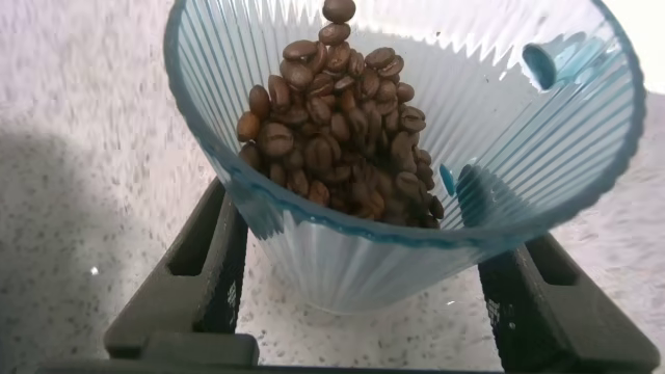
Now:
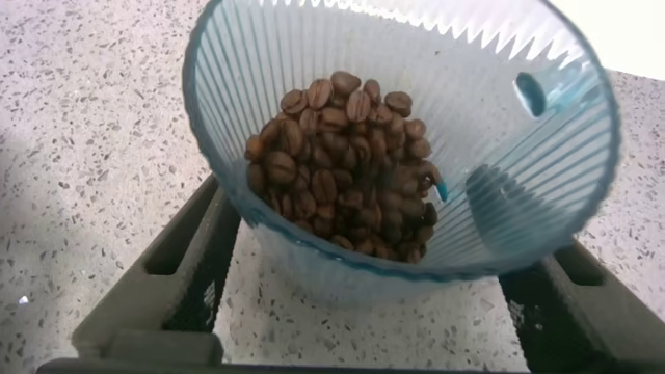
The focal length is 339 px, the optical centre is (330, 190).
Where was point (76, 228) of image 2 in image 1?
[128, 215]
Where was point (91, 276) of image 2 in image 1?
[143, 253]
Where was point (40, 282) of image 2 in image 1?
[105, 256]
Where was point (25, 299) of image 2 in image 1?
[96, 270]
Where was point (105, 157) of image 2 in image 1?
[147, 159]
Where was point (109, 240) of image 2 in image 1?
[155, 225]
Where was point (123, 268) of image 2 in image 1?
[167, 247]
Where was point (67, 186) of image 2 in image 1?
[118, 183]
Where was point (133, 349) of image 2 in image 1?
on the gripper
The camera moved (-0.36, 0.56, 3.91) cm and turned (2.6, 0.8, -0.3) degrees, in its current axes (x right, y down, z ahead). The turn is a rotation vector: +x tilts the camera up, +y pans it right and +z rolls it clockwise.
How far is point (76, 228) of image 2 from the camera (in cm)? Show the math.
In image 1: (128, 215)
Lens distortion: small
With the camera's turn undone = (128, 215) rotated by (-2.6, -0.8, 0.3) degrees = (120, 230)
Disparity in x = 120 - 76 = 44 px
Pixels from centre = 120 - 330 = -210 px
Depth = (focal length · move right - pixels from centre · move ahead) / disparity = (339 · (-0.36) - (-210) · 3.91) / 44 = (-122.04 - (-821.1)) / 44 = 699.06 / 44 = 15.9 cm
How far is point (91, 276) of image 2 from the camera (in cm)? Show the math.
In image 1: (143, 253)
Lens distortion: small
With the camera's turn undone = (143, 253) rotated by (-2.6, -0.8, 0.3) degrees = (135, 269)
Disparity in x = 135 - 91 = 44 px
Pixels from centre = 135 - 330 = -195 px
Depth = (focal length · move right - pixels from centre · move ahead) / disparity = (339 · (-0.36) - (-195) · 3.91) / 44 = (-122.04 - (-762.45)) / 44 = 640.41 / 44 = 14.6 cm
